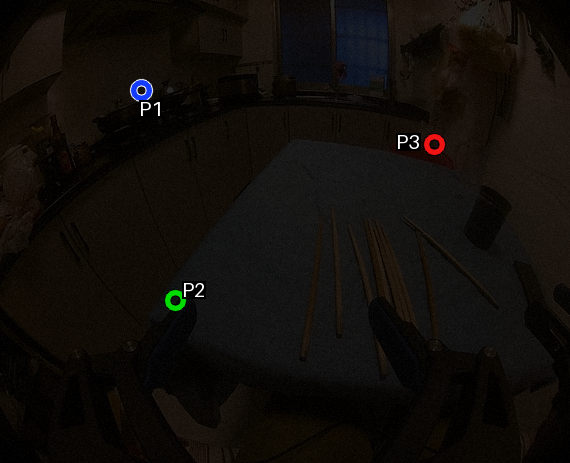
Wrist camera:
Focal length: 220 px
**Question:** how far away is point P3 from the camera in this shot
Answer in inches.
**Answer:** 44.1

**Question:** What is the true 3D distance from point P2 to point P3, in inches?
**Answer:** 63.6

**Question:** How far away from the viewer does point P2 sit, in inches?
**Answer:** 9.4

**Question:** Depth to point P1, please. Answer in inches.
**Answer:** 40.4

